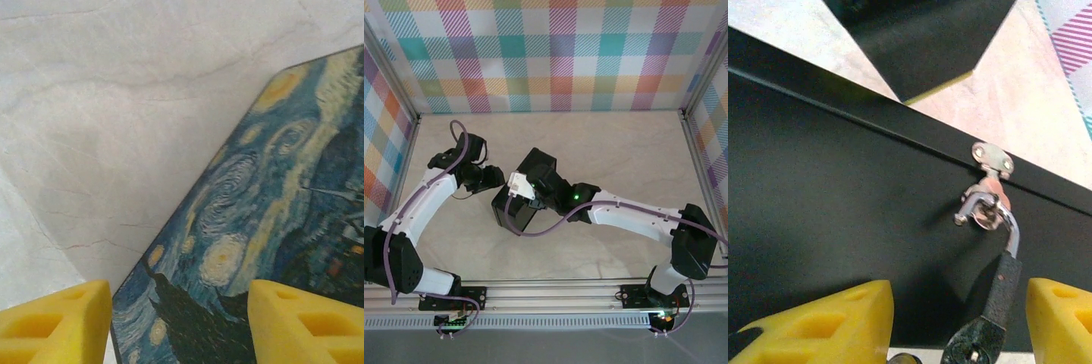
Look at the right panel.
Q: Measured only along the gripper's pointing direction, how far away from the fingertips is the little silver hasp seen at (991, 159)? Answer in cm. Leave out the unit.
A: 5.9
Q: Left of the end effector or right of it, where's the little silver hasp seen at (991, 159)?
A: right
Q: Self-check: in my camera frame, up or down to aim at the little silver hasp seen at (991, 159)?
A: up
